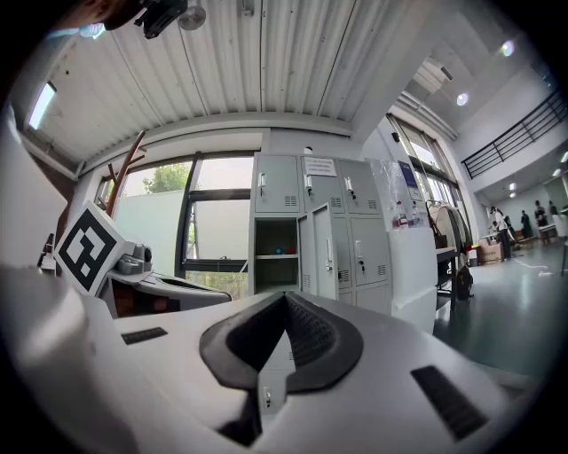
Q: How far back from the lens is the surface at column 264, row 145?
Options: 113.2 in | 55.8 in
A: 55.8 in
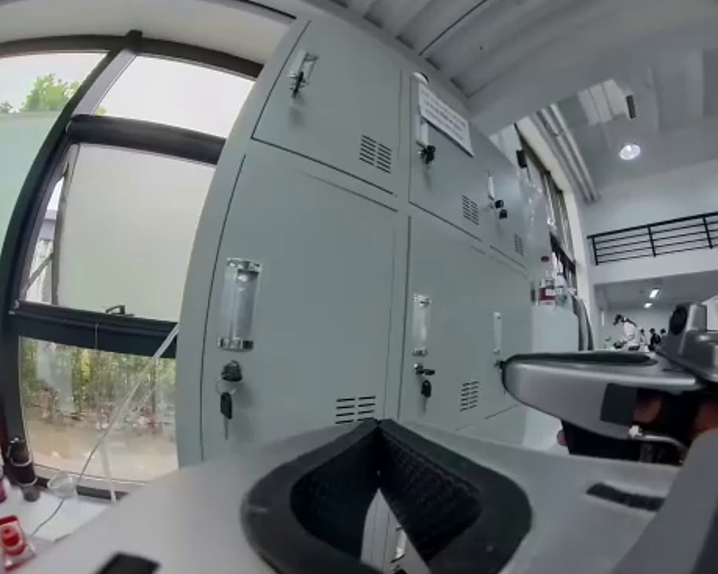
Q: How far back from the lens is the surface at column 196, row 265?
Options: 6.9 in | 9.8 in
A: 9.8 in
